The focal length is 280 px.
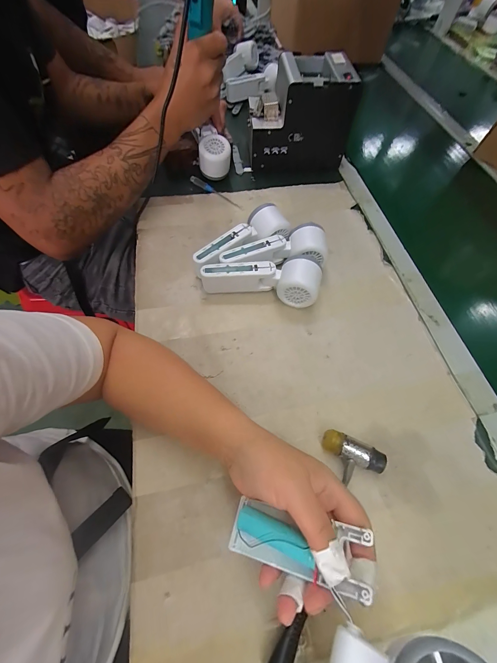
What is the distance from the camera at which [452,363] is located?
369mm

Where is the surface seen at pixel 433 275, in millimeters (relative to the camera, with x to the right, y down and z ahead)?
(590, -178, 883)

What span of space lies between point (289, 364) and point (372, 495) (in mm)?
166

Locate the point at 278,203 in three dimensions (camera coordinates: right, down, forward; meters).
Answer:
(0.056, -0.237, 0.512)

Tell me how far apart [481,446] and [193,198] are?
1.860 ft

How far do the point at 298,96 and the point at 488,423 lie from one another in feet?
1.796

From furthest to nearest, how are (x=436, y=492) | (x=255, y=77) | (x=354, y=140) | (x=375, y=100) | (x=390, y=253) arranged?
(x=354, y=140)
(x=375, y=100)
(x=255, y=77)
(x=390, y=253)
(x=436, y=492)

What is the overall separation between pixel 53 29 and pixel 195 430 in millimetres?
859

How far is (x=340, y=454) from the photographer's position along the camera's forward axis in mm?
298

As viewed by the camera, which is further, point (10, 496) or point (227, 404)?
point (227, 404)

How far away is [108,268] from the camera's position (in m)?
0.612

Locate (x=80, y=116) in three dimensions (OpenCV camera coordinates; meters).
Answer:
(-0.360, -0.460, 0.592)

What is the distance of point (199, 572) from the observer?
25.5 cm

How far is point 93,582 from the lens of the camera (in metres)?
0.282

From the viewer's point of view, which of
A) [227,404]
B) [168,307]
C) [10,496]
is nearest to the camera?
[10,496]

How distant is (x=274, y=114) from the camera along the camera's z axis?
1.662 ft

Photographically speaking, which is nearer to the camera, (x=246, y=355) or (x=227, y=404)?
(x=227, y=404)

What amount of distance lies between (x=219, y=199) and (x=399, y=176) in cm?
122.6

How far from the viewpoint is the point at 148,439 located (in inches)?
12.24

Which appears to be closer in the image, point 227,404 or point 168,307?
point 227,404

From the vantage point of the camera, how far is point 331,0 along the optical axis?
2.238 feet

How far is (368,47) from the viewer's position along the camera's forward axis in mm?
774

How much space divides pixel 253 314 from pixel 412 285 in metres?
0.256
